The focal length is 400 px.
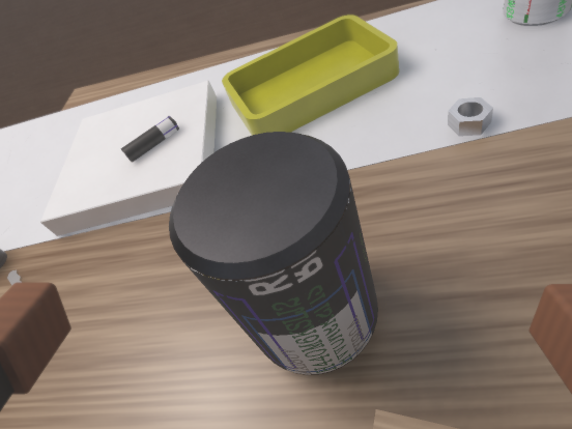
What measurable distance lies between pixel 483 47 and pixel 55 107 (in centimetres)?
210.5

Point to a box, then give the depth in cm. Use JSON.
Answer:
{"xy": [121, 181], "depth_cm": 33.3}

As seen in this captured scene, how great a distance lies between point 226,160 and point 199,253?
1.84 inches

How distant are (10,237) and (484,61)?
1.438 feet

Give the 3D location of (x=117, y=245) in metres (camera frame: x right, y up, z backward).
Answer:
(-0.133, -0.024, -0.320)

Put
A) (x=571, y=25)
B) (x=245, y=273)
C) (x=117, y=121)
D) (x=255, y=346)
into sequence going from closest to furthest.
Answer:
(x=245, y=273)
(x=255, y=346)
(x=571, y=25)
(x=117, y=121)

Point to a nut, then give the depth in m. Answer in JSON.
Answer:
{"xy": [469, 110], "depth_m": 0.295}

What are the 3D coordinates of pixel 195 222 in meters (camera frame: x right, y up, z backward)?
(-0.034, -0.003, -0.152)

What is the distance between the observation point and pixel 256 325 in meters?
0.168

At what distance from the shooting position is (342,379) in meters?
0.209

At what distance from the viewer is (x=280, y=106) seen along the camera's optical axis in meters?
0.330

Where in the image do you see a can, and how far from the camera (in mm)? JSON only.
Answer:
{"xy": [281, 248], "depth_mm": 134}

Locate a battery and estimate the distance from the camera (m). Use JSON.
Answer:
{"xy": [150, 139], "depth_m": 0.342}

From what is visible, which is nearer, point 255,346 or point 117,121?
point 255,346

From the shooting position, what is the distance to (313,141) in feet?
0.534

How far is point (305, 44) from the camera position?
39.4 centimetres

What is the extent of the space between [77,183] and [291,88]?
210 mm

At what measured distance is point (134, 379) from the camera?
0.242 metres

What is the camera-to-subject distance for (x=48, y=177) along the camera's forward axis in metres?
0.408

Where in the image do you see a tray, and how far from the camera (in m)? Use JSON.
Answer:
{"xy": [309, 70], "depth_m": 0.393}

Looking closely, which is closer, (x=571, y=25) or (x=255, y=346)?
(x=255, y=346)

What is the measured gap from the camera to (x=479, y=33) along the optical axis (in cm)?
36.1
